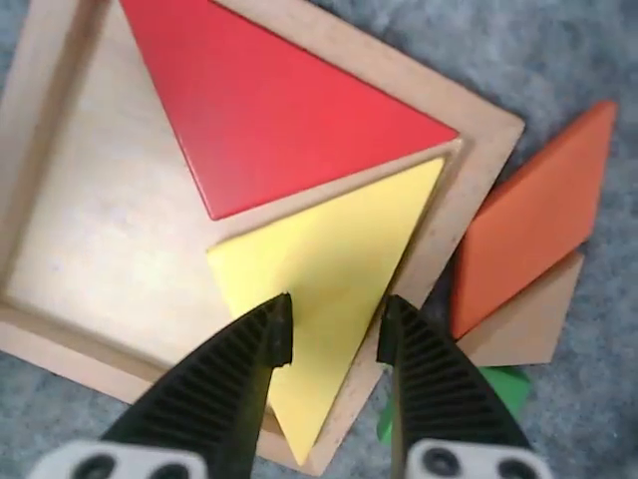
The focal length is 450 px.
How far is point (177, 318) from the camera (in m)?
0.134
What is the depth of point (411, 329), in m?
0.105
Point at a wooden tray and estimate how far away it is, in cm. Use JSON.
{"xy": [483, 150], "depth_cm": 11.5}
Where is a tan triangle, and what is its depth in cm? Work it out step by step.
Position in the image: (528, 320)
Edges: (517, 295), (556, 346)
Span in the image = √((556 − 517)² + (346 − 295)²) = 64 px
True span ≈ 1.8 cm
Depth = focal length × true span ÷ span in the image = 450 × 1.8 ÷ 64 = 12.7 cm
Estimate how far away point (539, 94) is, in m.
0.118
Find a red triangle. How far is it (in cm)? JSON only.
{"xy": [270, 111], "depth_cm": 11.5}
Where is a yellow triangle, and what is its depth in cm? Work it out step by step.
Position in the image: (334, 239)
Edges: (223, 241), (374, 312)
Span in the image = √((374 − 223)² + (312 − 241)²) = 167 px
True span ≈ 4.6 cm
Depth = focal length × true span ÷ span in the image = 450 × 4.6 ÷ 167 = 12.4 cm
